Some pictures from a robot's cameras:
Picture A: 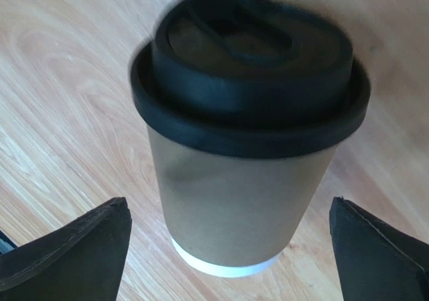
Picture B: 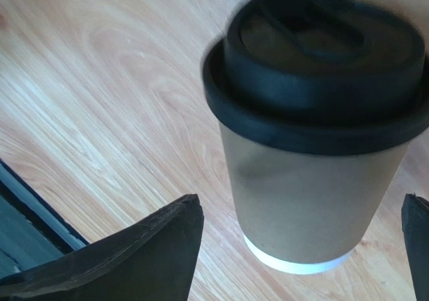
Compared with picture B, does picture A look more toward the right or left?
right
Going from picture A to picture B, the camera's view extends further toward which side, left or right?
left
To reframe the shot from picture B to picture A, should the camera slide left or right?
right
